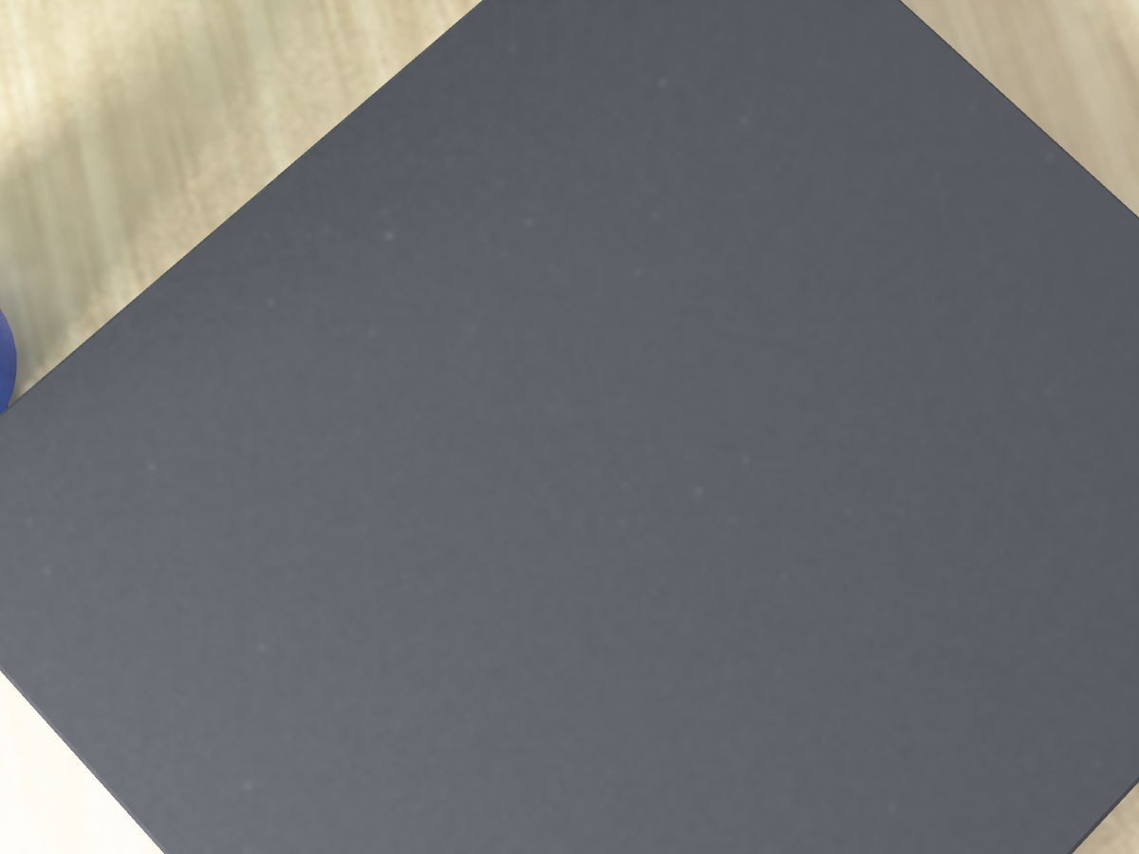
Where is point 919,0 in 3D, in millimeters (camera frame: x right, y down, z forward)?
(81, -99, 426)

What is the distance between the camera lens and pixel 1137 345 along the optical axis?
1.135 ft

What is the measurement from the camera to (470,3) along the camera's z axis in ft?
1.387

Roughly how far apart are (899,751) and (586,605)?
6.1 centimetres

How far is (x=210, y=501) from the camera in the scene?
33.4 cm

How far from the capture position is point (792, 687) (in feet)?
1.076

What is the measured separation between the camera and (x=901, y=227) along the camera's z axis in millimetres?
351

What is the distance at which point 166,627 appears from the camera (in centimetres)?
32.8

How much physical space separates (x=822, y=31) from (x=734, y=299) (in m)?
0.059

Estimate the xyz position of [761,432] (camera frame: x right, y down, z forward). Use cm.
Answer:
(3.6, 0.1, 34.0)

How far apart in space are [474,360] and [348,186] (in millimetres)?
42

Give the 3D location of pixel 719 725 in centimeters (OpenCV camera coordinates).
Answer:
(2.7, 5.3, 32.6)

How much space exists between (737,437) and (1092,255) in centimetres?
7.8

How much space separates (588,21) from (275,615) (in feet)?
0.427

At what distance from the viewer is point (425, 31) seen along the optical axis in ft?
1.380

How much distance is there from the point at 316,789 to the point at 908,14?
0.187 metres

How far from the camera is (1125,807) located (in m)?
0.380

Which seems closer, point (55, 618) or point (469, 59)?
point (55, 618)

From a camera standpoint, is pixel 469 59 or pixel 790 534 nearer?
pixel 790 534

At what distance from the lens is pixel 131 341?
34.1 centimetres

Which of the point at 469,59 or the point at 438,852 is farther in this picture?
the point at 469,59
